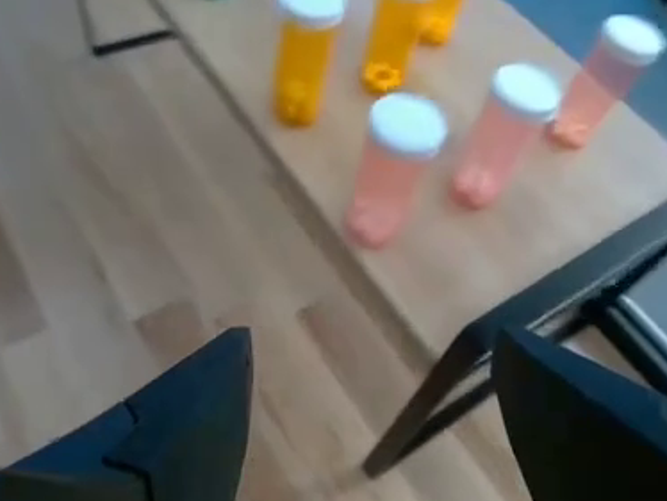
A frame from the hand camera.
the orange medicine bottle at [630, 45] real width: 2.4 cm
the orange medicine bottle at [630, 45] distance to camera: 24.5 cm
